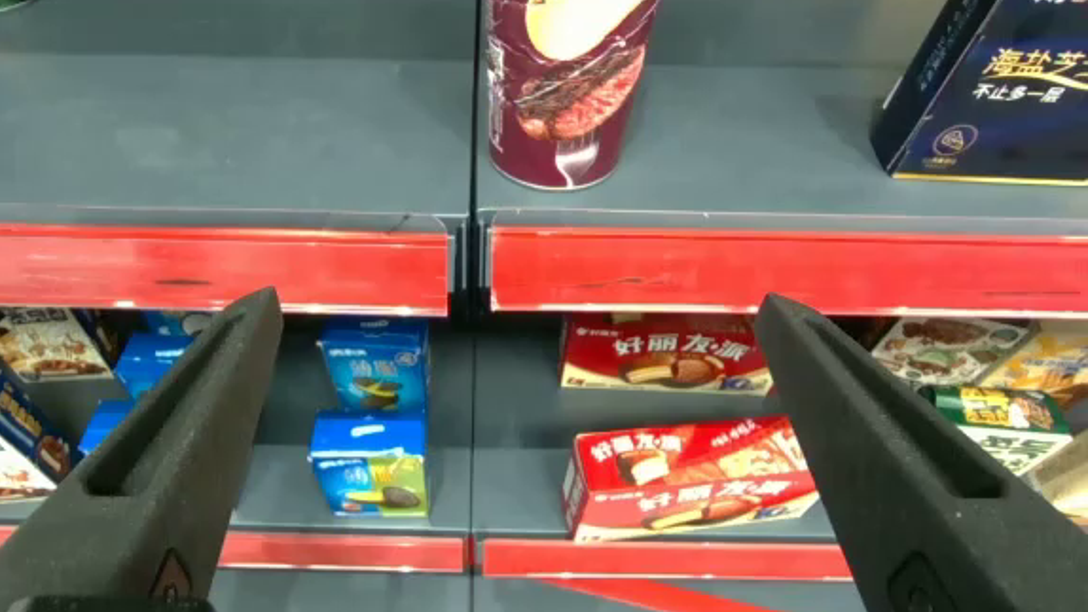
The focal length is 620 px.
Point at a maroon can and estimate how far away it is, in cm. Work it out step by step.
Position in the image: (567, 35)
Edges: (489, 89), (634, 89)
Size in the image = 634 - 489 = 145 px
Physical size ≈ 6.1 cm
Distance = focal length * physical size / size in the image = 620 * 6.1 / 145 = 26.1 cm
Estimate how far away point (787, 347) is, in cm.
11.1
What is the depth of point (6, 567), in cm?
6.6
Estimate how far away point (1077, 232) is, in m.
0.278
